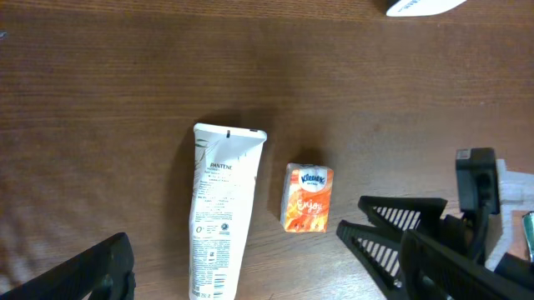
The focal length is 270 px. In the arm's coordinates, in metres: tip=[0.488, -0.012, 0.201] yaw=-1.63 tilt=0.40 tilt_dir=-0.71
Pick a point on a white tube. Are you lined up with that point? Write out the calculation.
White tube: at (229, 146)
Going straight down, the gripper lands at: (221, 160)
Offset right in the picture ≈ 0.008 m
Offset up in the picture ≈ 0.014 m
Picture right, in the arm's axes = (cos(yaw), sin(yaw)) = (cos(-1.63), sin(-1.63)) = (-0.059, -0.998)
Picture up, in the arm's axes = (-sin(yaw), cos(yaw)) = (0.998, -0.059)
Move = offset right × picture right + offset up × picture up = 0.008 × (-0.059, -0.998) + 0.014 × (0.998, -0.059) = (0.013, -0.009) m
Goal = tip + move = (0.488, -0.012) + (0.013, -0.009) = (0.501, -0.021) m
Distance to move = √(0.013² + (-0.009)²) = 0.016 m
Lined up (within 0.02 m)? 0.016 < 0.02, so yes
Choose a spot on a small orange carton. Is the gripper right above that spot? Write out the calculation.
Small orange carton: at (309, 177)
Going straight down, the gripper lands at: (221, 160)
Offset right in the picture ≈ 0.097 m
Offset up in the picture ≈ -0.023 m
Picture right, in the arm's axes = (cos(yaw), sin(yaw)) = (cos(-1.63), sin(-1.63)) = (-0.059, -0.998)
Picture up, in the arm's axes = (-sin(yaw), cos(yaw)) = (0.998, -0.059)
Move = offset right × picture right + offset up × picture up = 0.097 × (-0.059, -0.998) + (-0.023) × (0.998, -0.059) = (-0.029, -0.095) m
Goal = tip + move = (0.488, -0.012) + (-0.029, -0.095) = (0.459, -0.107) m
Distance to move = √((-0.029)² + (-0.095)²) = 0.099 m
Lined up (within 0.02 m)? 0.099 ≥ 0.02, so no
